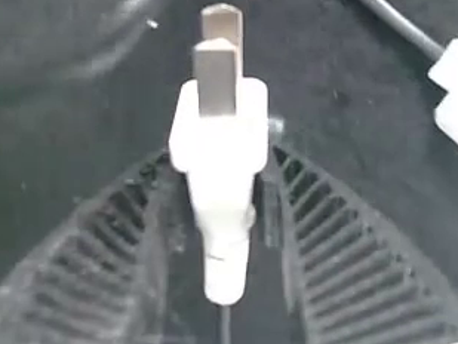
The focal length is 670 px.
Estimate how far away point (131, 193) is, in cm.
11.0
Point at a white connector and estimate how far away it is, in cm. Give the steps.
Location: (220, 122)
Edges: (171, 154), (267, 154)
Apparent size = 267 - 171 = 96 px
Actual size ≈ 1.7 cm
Distance = focal length · actual size / apparent size = 670 · 1.7 / 96 = 11.9 cm
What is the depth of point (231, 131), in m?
0.116
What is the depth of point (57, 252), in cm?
9.5
